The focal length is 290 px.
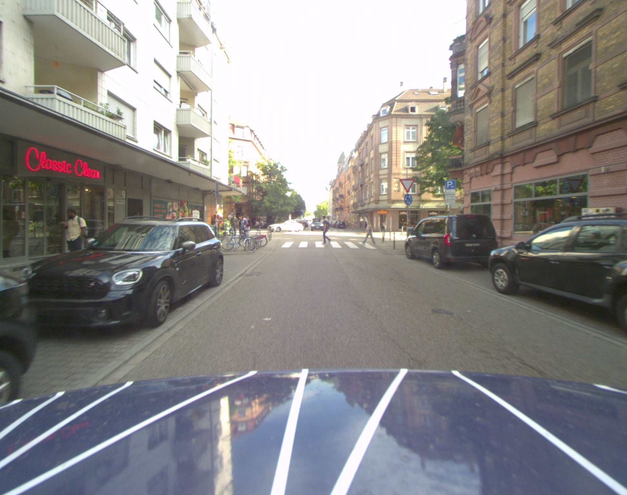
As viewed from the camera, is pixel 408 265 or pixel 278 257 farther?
pixel 278 257

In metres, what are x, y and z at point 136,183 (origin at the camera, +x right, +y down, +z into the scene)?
(-7.56, -2.71, 12.01)

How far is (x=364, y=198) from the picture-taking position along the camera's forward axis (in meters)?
48.8

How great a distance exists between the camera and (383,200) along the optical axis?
39.6 meters

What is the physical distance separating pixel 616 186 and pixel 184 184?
57.4 ft

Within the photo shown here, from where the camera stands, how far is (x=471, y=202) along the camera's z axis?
16262mm

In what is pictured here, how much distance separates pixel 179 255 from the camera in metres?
4.95

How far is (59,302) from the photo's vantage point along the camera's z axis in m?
3.65

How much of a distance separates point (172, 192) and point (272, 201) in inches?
1482

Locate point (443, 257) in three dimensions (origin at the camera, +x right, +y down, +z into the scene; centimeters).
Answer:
(406, 29, 939)

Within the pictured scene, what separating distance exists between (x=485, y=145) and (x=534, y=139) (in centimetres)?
346

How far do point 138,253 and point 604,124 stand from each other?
43.0 feet

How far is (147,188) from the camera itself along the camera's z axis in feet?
42.1

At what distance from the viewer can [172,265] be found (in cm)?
485

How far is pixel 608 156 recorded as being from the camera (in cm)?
884

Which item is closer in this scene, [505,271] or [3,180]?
[505,271]

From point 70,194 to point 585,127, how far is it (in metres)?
17.9

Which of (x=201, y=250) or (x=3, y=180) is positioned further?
(x=3, y=180)

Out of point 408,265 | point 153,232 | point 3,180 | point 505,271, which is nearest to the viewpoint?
point 153,232

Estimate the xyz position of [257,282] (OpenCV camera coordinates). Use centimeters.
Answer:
(-159, 94, 819)

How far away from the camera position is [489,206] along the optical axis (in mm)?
14648

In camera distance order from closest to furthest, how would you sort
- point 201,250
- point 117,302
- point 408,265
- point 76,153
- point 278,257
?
point 117,302 → point 201,250 → point 76,153 → point 408,265 → point 278,257

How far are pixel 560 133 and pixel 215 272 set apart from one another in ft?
41.0
